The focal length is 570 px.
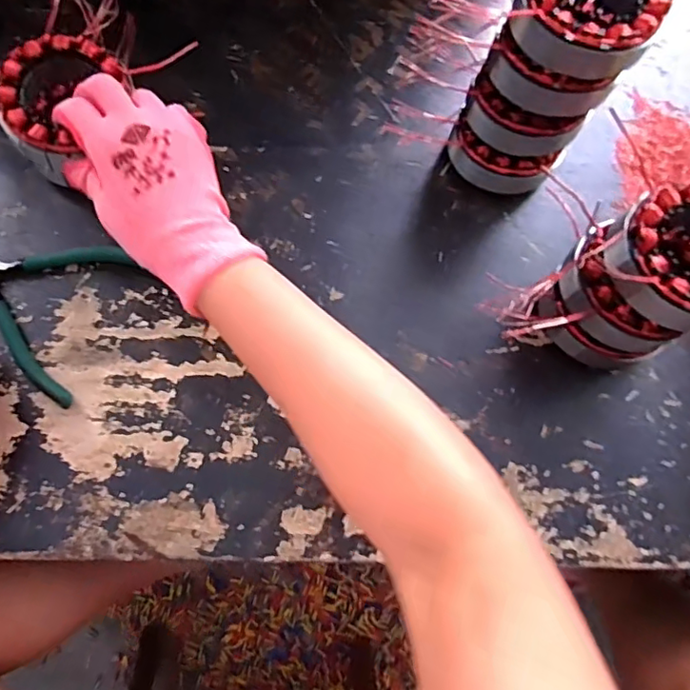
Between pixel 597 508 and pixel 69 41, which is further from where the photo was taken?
pixel 597 508

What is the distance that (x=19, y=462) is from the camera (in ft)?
1.203

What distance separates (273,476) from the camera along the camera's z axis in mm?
392

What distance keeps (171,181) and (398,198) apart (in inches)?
8.79

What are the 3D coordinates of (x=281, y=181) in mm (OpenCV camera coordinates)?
(-56, -139, 476)

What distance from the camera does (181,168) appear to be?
1.041 feet

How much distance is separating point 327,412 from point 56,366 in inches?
8.89

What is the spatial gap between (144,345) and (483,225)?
29.1 centimetres

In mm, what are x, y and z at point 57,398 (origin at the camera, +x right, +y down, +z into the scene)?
(-209, 39, 385)

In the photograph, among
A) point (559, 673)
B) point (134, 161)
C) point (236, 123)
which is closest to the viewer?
point (559, 673)

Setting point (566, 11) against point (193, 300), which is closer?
point (193, 300)

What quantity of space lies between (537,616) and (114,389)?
0.298 m

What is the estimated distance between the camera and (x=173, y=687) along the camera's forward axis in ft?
2.637

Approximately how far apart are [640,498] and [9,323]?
1.542 feet

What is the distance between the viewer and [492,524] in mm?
255

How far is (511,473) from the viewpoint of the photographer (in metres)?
0.419

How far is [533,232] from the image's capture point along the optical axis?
49.2 centimetres

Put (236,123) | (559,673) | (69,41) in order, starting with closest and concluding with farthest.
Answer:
1. (559,673)
2. (69,41)
3. (236,123)

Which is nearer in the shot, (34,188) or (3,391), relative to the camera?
(3,391)

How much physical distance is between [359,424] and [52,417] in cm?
23.5

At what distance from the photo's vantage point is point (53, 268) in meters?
0.417

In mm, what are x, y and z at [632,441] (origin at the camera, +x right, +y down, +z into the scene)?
(200, 68, 440)

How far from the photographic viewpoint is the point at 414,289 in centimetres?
45.9
